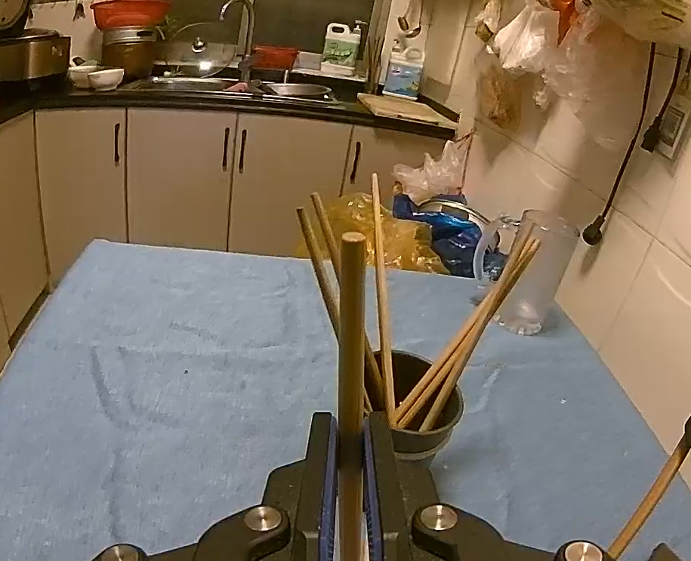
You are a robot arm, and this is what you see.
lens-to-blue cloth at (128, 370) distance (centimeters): 40
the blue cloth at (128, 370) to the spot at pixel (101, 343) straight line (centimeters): 5
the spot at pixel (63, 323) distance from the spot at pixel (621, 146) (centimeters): 85
